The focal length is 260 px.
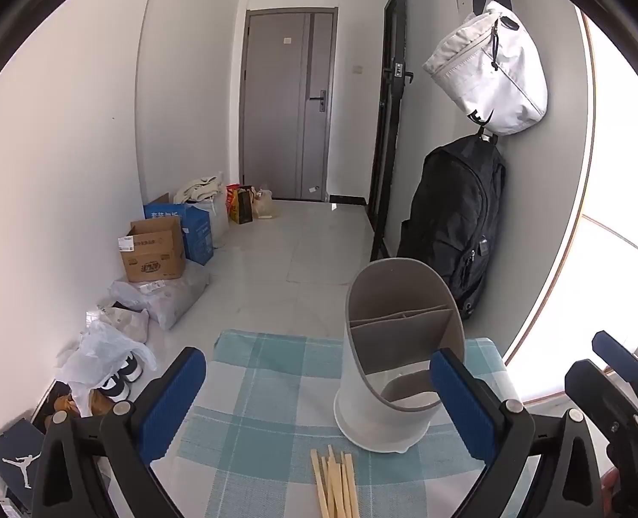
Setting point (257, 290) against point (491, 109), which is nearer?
point (491, 109)

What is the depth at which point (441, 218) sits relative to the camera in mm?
477

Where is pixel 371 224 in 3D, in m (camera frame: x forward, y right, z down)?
(2.065, 0.420, -0.280)

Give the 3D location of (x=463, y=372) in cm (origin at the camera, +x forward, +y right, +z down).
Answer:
(8.0, 5.4, 4.1)

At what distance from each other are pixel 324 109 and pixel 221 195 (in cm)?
134.7

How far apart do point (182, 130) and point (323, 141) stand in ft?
4.269

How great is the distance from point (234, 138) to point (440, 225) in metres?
2.292

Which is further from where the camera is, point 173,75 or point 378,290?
point 173,75

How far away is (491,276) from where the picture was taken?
0.492m

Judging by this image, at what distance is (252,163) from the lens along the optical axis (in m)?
2.406

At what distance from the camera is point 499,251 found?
467 millimetres

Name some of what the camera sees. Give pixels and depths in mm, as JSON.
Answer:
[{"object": "checked cloth", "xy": [253, 371], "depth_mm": 314}, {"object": "utensil holder", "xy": [396, 362], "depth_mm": 232}]

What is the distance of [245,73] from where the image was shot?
6.417 feet

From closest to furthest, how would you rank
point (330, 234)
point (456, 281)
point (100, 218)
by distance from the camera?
point (456, 281) < point (100, 218) < point (330, 234)

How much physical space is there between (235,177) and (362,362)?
8.271 ft

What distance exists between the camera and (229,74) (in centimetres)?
186.4

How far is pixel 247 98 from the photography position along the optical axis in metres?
2.083

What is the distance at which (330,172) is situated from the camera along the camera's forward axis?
2421 millimetres
